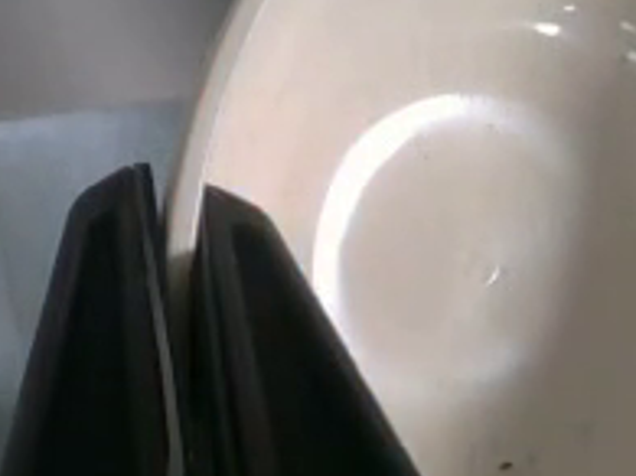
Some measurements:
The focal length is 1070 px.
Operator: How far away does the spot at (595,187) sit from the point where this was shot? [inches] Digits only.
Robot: 7
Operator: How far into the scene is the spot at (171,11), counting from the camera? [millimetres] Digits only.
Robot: 747
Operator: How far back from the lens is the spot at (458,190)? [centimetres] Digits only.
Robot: 18
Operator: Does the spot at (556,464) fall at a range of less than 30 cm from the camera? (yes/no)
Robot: yes
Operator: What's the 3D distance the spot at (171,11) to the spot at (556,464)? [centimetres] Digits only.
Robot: 61
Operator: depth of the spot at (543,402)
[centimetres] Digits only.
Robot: 18
